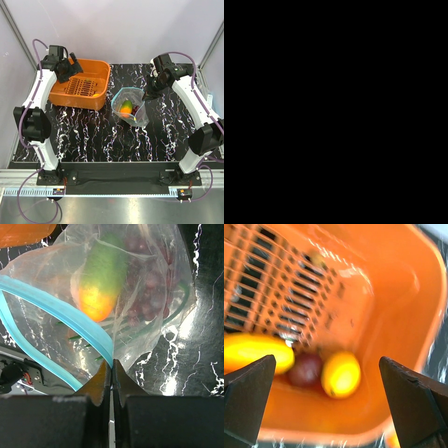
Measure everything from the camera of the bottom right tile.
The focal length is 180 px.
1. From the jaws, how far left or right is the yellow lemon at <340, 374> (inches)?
0.8 in right.
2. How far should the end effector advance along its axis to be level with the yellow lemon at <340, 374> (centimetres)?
Approximately 6.6 cm.
